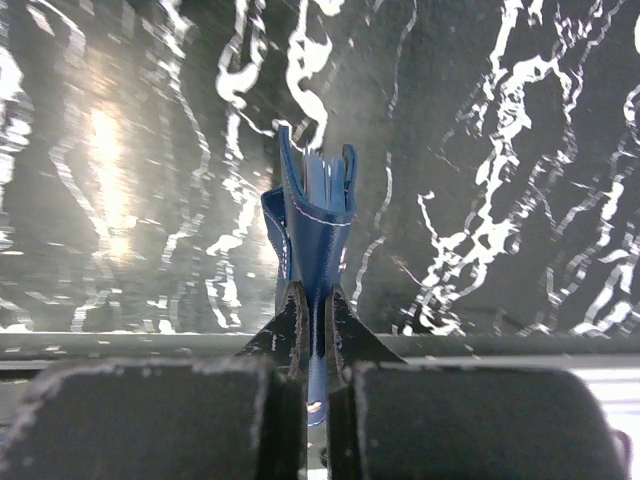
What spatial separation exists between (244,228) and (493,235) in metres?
0.185

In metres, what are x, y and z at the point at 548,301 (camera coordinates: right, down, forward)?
(0.192, 0.049, 0.333)

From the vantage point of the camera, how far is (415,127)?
252mm

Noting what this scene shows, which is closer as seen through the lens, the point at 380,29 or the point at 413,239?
the point at 380,29

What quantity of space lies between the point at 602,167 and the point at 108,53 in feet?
1.092

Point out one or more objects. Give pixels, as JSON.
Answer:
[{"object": "dark-blue card holder", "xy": [318, 215]}]

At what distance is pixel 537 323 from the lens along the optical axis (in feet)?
1.122

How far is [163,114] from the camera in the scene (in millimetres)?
228

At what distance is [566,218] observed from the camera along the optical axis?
29.9cm

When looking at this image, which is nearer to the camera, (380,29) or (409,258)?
(380,29)

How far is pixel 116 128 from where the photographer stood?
228mm

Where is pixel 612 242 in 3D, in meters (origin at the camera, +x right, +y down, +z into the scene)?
(0.235, -0.001, 0.315)

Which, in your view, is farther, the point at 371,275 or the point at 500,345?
the point at 500,345

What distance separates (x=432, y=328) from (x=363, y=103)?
0.191m

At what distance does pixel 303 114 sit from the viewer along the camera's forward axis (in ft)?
0.784

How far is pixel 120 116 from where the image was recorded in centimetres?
22.5

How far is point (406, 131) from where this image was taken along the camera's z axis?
0.828 ft

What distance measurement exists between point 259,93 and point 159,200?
0.093 meters
